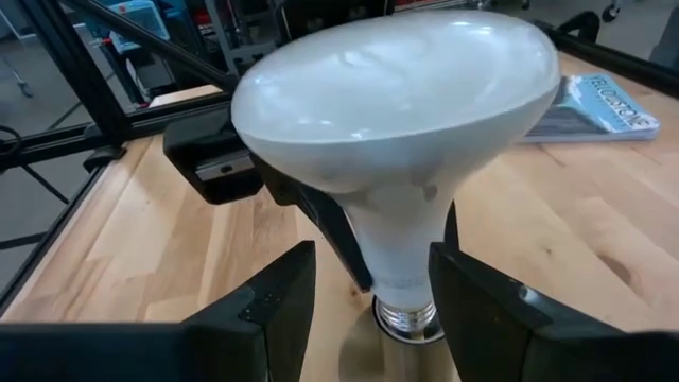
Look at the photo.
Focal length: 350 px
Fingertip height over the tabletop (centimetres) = 14.0
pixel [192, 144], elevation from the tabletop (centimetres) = 15.4
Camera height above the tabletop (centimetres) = 22.4
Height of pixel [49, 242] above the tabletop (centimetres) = 0.0
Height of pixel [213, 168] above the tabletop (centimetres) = 13.6
